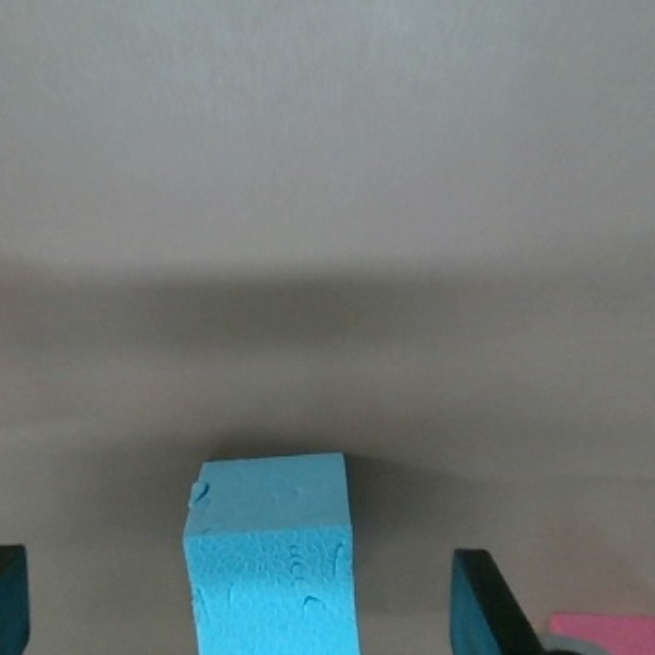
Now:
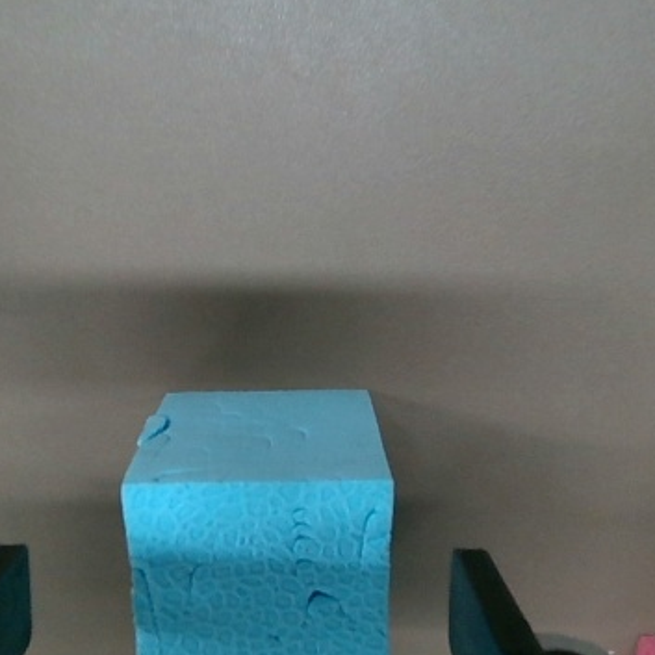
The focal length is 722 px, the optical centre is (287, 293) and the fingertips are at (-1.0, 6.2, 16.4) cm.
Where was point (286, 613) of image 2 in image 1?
[290, 611]
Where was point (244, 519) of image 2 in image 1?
[260, 554]
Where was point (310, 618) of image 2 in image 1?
[305, 613]
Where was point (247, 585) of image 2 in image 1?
[264, 594]
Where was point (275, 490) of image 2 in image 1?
[278, 536]
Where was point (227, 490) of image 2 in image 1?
[248, 537]
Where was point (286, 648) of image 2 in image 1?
[291, 632]
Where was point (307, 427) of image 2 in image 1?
[299, 486]
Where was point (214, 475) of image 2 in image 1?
[239, 528]
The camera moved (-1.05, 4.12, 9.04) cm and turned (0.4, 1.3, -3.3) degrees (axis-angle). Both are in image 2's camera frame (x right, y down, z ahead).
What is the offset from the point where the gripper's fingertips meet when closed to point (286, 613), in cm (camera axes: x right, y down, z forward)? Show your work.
In image 1: (290, 611)
Lens distortion: small
With the camera's turn undone = (290, 611) rotated by (-0.4, -1.3, 3.3) degrees = (255, 616)
Disparity in x = 255 - 286 = -31 px
Pixels from centre = 255 - 287 = -32 px
Depth = (focal length * move right - pixels from centre * move ahead) / disparity = (722 * (-1.05) - (-32) * 9.04) / (-31) = (-758.1 - (-289.28)) / (-31) = -468.82 / (-31) = 15.1 cm
Right of the camera = (x - centre x) * depth / focal length = (286 - 287) * 15.1 / 722 = 0.0 cm
Down from the camera = (y - centre y) * depth / focal length = (613 - 293) * 15.1 / 722 = 6.7 cm
Offset = (right, down, depth) - fingertips = (0.0, 6.7, 15.1) - (-1.0, 6.2, 16.4) = (1.0, 0.5, -1.3) cm
Would the fingertips close on that exact spot? yes
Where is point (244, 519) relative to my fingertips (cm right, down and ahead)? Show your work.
In image 1: (260, 554)
Lens distortion: small
With the camera's turn undone = (260, 554) rotated by (-0.4, -1.3, 3.3) degrees = (228, 558)
Disparity in y = 558 - 519 = 39 px
Pixels from centre = 558 - 293 = 265 px
Depth = (focal length * move down - pixels from centre * move ahead) / disparity = (722 * 4.12 - 265 * 9.04) / 39 = (2974.64 - 2395.6) / 39 = 579.04 / 39 = 14.8 cm
Right of the camera = (x - centre x) * depth / focal length = (244 - 287) * 14.8 / 722 = -0.9 cm
Down from the camera = (y - centre y) * depth / focal length = (519 - 293) * 14.8 / 722 = 4.6 cm
Offset = (right, down, depth) - fingertips = (-0.9, 4.6, 14.8) - (-1.0, 6.2, 16.4) = (0.1, -1.6, -1.6) cm
Would the fingertips close on that exact spot? maybe
